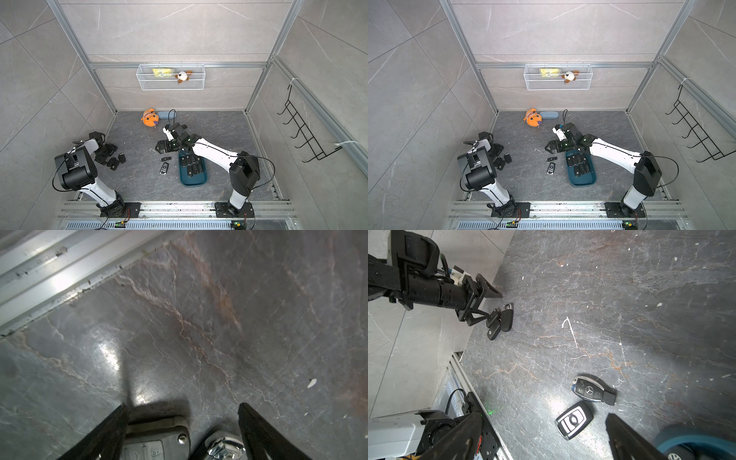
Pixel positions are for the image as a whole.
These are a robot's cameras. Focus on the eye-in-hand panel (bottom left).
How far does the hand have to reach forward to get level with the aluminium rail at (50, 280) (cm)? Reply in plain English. Depth-wise, along the approach, the aluminium rail at (50, 280) lies in front of the fingers by 1.8 cm.
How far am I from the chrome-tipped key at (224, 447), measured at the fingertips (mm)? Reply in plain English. Measured at the fingertips, my distance to the chrome-tipped key at (224, 447) is 51 mm.
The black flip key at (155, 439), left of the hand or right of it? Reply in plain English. For alignment with the black flip key at (155, 439), the direction of travel is left.
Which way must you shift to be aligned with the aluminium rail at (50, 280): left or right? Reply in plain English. The lateral correction needed for the aluminium rail at (50, 280) is to the left.
